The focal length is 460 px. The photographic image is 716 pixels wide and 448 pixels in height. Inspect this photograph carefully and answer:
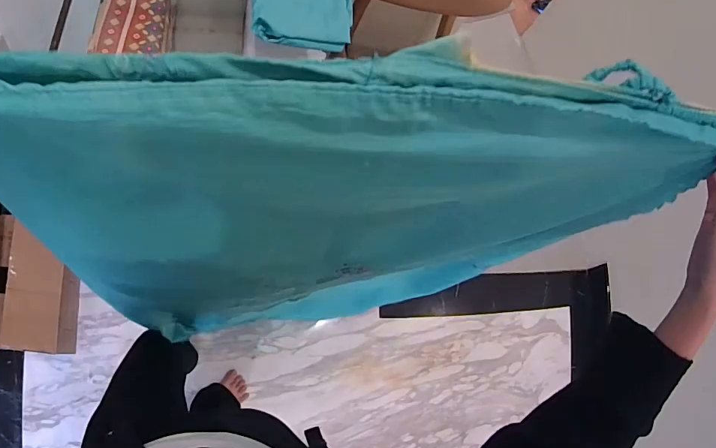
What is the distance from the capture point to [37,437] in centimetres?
111.0

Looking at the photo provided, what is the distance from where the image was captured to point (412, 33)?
1.28 m

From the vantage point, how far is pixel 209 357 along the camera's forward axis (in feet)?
4.50

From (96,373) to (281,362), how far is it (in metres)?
0.59

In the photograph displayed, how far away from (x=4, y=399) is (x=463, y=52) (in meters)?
1.61

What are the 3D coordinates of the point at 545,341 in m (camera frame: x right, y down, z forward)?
(0.841, 0.505, 1.860)

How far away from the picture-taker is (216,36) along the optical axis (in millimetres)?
1275

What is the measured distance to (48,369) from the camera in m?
1.18

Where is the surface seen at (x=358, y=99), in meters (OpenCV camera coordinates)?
(0.002, -0.058, 0.214)

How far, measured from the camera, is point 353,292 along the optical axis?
108.8 centimetres

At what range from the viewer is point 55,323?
1050 mm

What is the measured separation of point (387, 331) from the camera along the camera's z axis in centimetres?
157.8

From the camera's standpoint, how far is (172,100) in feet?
0.64

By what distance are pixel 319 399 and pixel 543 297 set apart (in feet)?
3.44

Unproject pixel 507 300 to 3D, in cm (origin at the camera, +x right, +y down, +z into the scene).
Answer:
(61.5, 30.8, 178.7)
